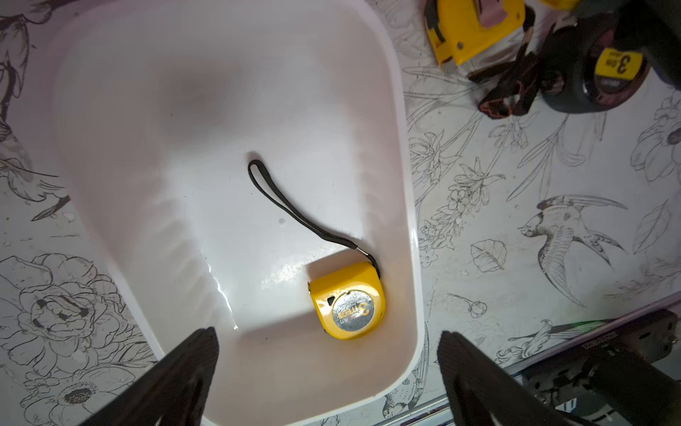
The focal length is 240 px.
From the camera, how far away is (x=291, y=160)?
18.2cm

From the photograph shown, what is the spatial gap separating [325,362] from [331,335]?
2.0 centimetres

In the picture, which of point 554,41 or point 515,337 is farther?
point 515,337

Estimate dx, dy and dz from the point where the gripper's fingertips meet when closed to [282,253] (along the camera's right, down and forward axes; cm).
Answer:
(-4.0, -1.6, 10.5)

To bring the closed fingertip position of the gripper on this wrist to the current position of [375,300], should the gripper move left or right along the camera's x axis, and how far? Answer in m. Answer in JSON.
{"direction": "right", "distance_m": 0.037}

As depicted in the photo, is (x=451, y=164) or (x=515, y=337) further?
(x=515, y=337)

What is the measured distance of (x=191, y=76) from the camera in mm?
159

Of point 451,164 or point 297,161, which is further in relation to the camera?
point 451,164

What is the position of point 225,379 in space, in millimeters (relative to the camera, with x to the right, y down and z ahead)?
(-81, 122, 183)

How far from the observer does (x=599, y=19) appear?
15.3 cm

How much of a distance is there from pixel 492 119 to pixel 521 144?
0.040 m

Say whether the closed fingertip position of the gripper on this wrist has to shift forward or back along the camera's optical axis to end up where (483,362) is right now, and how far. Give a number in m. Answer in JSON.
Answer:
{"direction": "back", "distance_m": 0.018}

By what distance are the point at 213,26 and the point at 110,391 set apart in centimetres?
30.2

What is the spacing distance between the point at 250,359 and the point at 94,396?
151 mm

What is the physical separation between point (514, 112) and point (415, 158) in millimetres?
80

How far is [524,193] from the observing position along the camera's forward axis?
0.728 ft

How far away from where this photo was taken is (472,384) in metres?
0.081

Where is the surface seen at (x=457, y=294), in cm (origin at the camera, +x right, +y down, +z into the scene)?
(13.0, 8.2, 24.5)

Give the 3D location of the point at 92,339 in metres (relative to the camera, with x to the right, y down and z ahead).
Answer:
(-0.202, 0.104, 0.202)

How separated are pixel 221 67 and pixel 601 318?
1.547ft

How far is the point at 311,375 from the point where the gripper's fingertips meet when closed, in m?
0.130

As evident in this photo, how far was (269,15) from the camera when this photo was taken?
15.5 centimetres

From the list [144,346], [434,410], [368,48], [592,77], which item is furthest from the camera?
[434,410]

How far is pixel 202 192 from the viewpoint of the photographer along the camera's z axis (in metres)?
0.179

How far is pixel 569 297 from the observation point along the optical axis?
26.9 centimetres

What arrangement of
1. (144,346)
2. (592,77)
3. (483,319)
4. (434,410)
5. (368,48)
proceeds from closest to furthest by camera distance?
(368,48) < (592,77) < (144,346) < (483,319) < (434,410)

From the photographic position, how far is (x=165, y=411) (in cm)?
6.8
